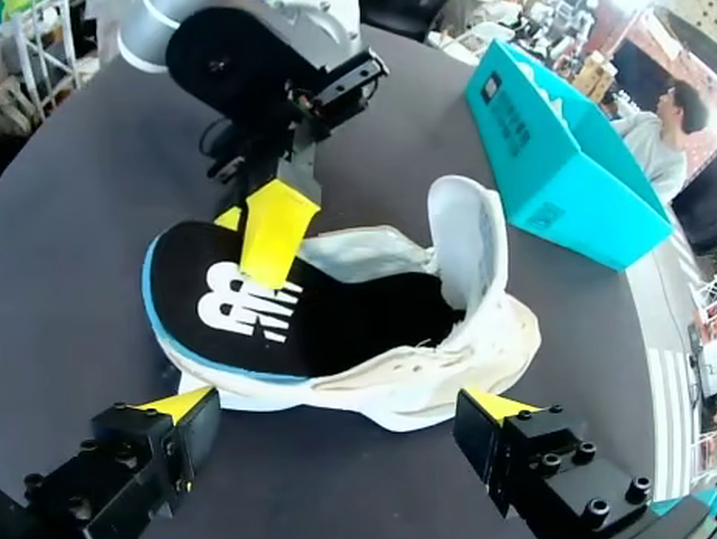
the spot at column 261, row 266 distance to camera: 12.5 cm.
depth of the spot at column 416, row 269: 18.5 cm.
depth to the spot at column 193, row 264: 11.3 cm.
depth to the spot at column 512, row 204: 38.4 cm.
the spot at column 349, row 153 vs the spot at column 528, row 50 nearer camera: The spot at column 349, row 153.
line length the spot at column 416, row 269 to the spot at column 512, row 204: 27.3 cm.
